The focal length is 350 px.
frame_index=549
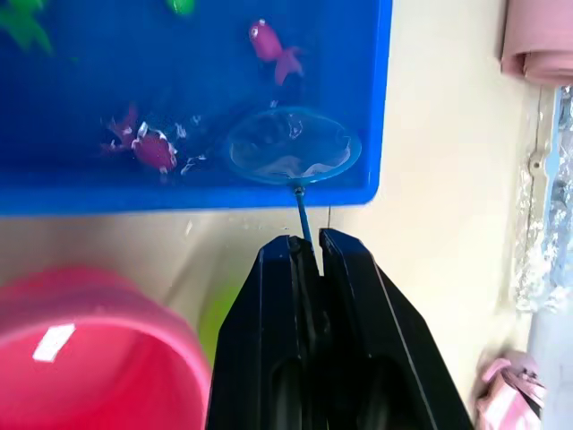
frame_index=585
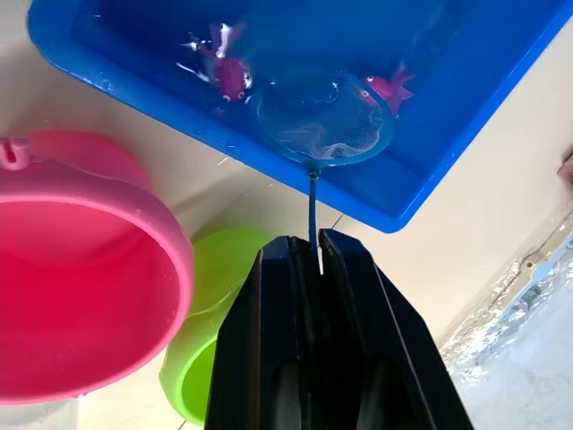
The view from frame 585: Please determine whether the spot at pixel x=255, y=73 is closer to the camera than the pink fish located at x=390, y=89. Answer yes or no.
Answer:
yes
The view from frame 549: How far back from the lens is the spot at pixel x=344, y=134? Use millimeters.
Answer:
188 millimeters
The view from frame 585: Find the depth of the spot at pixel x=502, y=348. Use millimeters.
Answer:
491 millimeters
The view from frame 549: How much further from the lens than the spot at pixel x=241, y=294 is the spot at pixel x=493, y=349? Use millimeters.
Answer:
363 millimeters
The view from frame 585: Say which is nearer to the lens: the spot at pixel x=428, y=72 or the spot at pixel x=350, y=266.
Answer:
the spot at pixel x=350, y=266
